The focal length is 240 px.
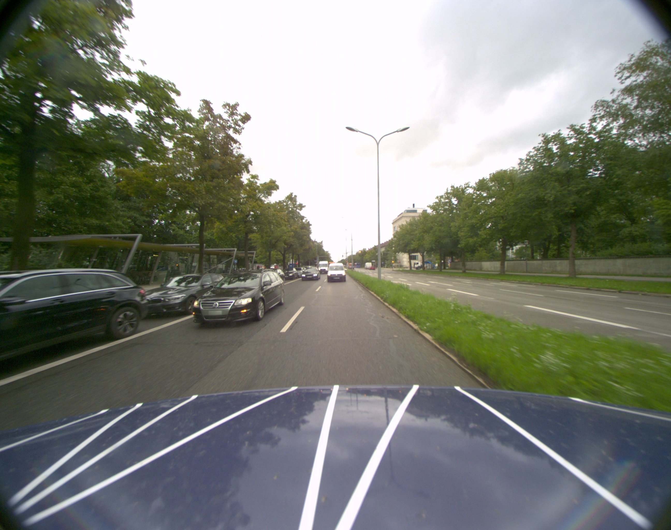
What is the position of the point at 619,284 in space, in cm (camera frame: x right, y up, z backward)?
(1864, -108, -1556)

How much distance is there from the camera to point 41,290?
203 inches

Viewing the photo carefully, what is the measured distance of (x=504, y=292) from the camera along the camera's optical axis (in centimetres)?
1339

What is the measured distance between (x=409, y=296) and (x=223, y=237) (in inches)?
800

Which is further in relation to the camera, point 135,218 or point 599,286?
point 135,218

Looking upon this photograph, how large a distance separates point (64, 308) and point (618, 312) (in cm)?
1499

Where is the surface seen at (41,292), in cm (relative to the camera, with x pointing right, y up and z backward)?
(-651, -55, -520)

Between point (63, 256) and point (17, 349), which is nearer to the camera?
point (17, 349)

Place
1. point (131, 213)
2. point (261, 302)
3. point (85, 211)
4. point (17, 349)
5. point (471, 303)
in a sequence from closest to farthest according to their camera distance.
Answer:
point (17, 349) < point (261, 302) < point (471, 303) < point (85, 211) < point (131, 213)

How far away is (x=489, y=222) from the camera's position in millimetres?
24796

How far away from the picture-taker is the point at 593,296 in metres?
12.0

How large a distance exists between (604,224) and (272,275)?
61458 millimetres

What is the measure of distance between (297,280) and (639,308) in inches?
971

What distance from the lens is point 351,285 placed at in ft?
61.7

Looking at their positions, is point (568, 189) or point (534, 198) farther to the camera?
point (534, 198)

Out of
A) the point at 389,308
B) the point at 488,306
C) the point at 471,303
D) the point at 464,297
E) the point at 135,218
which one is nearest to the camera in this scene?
the point at 389,308

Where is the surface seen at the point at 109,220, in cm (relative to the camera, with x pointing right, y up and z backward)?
(-2117, 437, -2192)

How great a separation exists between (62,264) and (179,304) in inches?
515

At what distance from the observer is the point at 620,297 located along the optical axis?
1153cm

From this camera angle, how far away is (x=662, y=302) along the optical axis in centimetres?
1025

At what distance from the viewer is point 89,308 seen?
15.9 ft

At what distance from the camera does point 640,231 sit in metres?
34.6

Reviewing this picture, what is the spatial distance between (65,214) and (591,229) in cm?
6289
